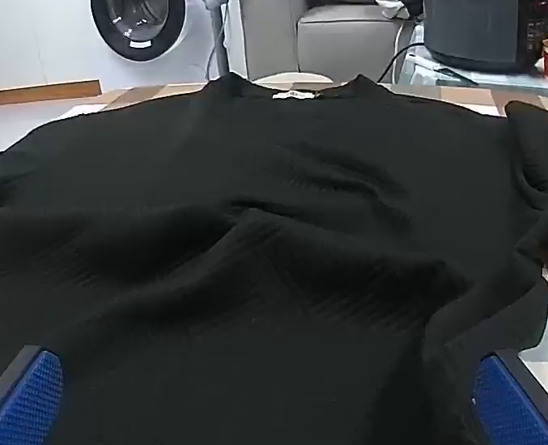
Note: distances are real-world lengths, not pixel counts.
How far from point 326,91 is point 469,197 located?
31.0 cm

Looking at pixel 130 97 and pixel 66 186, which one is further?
pixel 130 97

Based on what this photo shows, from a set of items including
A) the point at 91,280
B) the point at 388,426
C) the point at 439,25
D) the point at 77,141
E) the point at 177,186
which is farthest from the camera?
the point at 439,25

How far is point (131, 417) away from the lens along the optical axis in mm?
226

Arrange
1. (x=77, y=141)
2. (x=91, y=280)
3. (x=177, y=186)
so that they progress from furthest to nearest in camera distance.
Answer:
(x=77, y=141)
(x=177, y=186)
(x=91, y=280)

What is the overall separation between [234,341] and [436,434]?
0.118m

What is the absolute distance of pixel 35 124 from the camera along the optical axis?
2106 mm

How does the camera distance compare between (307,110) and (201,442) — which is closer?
(201,442)

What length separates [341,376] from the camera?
0.785 feet

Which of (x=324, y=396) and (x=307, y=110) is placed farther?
(x=307, y=110)

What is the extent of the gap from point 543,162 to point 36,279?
0.398 metres

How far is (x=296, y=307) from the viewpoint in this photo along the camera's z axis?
27.6 centimetres

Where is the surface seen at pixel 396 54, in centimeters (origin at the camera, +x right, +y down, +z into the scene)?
(39.3, -53.7, 149.7)

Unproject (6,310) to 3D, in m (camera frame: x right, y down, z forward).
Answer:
(-0.176, 0.059, 0.292)

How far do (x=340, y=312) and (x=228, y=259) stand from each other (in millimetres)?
72

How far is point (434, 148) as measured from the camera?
416mm

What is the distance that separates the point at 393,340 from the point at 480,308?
0.049 metres

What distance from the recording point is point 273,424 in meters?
0.220

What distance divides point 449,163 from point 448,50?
692 millimetres

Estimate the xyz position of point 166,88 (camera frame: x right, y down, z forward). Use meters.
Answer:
(-0.161, -0.201, 0.715)

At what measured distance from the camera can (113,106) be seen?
26.46 inches

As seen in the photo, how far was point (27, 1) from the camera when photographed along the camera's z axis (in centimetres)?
211.5

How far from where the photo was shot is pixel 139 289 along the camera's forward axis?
29.7 centimetres
